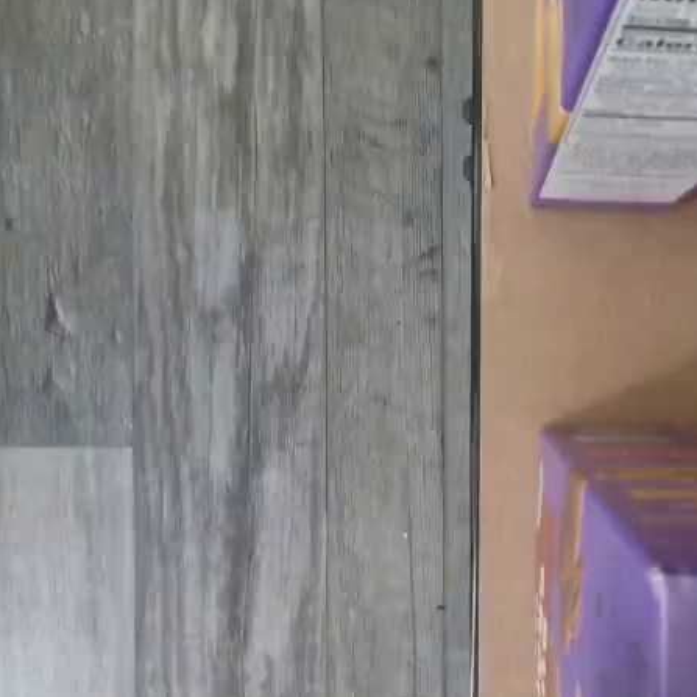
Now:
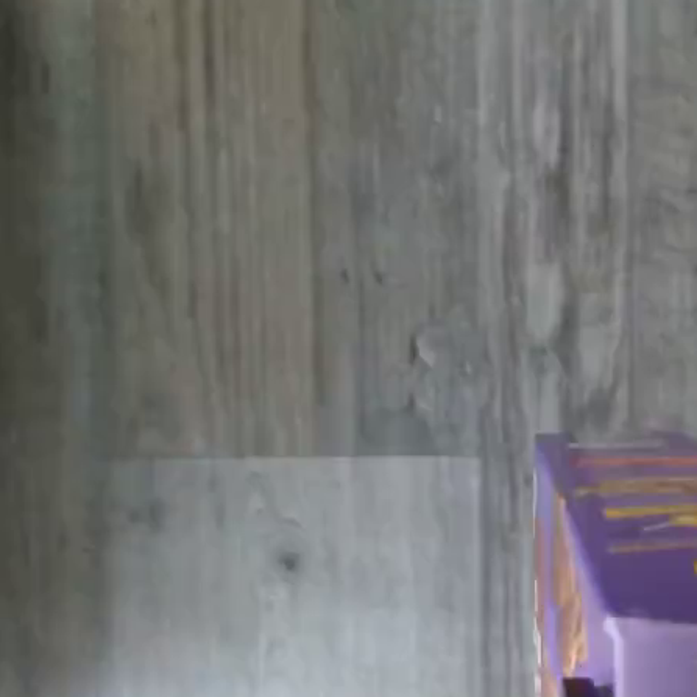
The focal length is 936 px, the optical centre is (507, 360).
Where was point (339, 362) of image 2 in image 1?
out of view
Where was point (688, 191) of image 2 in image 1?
[395, 121]
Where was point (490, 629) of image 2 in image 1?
[146, 662]
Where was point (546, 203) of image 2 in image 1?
[219, 133]
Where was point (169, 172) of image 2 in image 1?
out of view
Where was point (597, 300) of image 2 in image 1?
[284, 253]
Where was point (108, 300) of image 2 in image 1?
out of view
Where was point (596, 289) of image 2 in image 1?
[282, 240]
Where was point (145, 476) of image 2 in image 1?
out of view
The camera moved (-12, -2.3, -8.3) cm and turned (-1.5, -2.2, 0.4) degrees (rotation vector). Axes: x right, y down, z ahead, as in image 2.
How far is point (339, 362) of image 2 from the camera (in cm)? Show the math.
Same point in image 1: out of view, so can't triangulate
Depth by eye ≈ 46.5 cm
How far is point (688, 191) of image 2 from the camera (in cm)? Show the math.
Same point in image 1: (395, 121)
Lens distortion: small
Corrected for the turn = (395, 121) rotated by (1.5, 2.2, -0.4) degrees = (429, 96)
Shift in x = 429 - 688 = -259 px
Pixels from centre = 429 - 507 = -78 px
Depth = (focal length · move right - pixels from centre · move ahead) / shift = (936 · (-12) - (-78) · (-8.3)) / (-259) = (-11232 - 647.4) / (-259) = -11879.4 / (-259) = 45.9 cm
